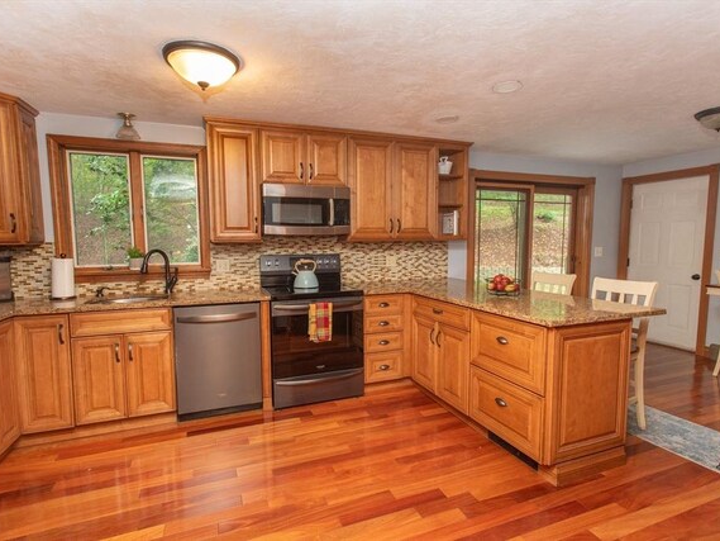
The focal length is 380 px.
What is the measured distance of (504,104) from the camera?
8.79 feet

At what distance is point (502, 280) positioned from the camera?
271 centimetres

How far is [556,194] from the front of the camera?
469 cm

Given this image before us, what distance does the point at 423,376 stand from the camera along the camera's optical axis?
3.18 m

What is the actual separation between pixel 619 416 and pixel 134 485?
8.89 ft

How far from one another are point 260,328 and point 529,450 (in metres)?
1.92

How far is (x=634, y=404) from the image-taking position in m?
2.96

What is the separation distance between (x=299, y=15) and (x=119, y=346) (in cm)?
228

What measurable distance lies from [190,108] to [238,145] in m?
0.43

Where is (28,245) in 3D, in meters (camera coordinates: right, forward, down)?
(-2.36, 2.69, -0.18)

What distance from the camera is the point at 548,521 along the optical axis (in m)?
1.80

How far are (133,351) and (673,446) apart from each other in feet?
11.6

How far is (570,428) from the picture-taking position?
2.08 meters

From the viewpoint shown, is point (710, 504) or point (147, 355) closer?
point (710, 504)

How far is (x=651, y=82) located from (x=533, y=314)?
62.9 inches

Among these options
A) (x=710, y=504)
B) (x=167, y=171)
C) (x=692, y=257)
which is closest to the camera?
(x=710, y=504)

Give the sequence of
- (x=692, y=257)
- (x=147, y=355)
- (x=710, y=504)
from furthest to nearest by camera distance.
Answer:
(x=692, y=257) → (x=147, y=355) → (x=710, y=504)

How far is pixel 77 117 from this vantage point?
283 centimetres

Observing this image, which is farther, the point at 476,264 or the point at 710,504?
the point at 476,264

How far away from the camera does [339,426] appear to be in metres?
2.70

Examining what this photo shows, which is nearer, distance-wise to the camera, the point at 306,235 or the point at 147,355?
the point at 147,355

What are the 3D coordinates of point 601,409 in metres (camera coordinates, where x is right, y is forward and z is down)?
(1.34, 2.16, 0.77)

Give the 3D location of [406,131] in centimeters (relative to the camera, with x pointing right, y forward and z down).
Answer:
(40, 332, -120)
